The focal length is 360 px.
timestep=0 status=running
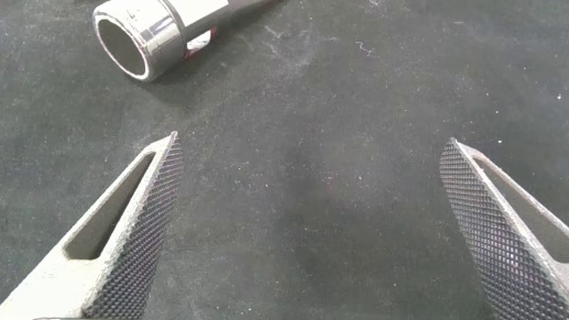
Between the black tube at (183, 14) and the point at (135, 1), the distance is 3.9 centimeters.
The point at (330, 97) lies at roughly 32.1 centimeters from the camera.
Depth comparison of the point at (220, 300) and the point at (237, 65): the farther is the point at (237, 65).
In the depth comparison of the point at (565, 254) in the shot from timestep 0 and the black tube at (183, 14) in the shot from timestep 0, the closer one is the point at (565, 254) in the shot from timestep 0.
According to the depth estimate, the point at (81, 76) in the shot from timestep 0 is 35.0 centimeters from the camera.
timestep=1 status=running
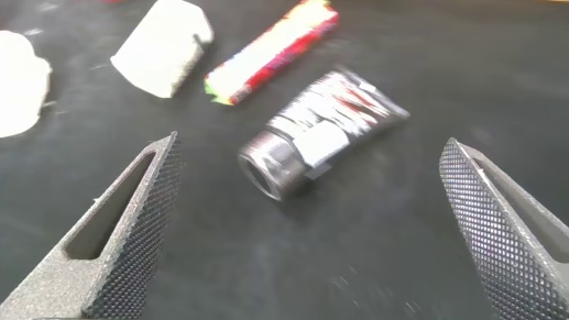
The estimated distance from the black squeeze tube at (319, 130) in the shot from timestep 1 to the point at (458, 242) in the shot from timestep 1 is 12.9 centimeters.
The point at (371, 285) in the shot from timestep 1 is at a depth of 25.4 centimeters.
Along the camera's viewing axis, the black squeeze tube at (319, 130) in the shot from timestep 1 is 26.6 centimeters out.
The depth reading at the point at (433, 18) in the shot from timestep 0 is 35.4 centimeters.
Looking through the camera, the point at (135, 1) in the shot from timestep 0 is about 29.9 centimeters away.
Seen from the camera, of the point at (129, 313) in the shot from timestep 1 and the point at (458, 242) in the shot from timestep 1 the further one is the point at (458, 242) in the shot from timestep 1.
